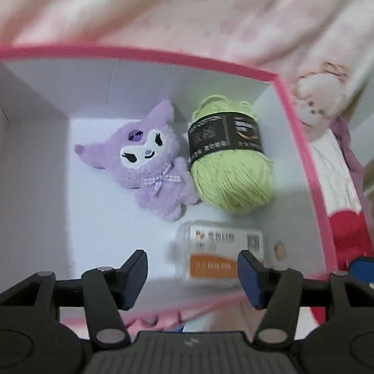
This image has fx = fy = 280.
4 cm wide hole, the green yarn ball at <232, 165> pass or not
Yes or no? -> No
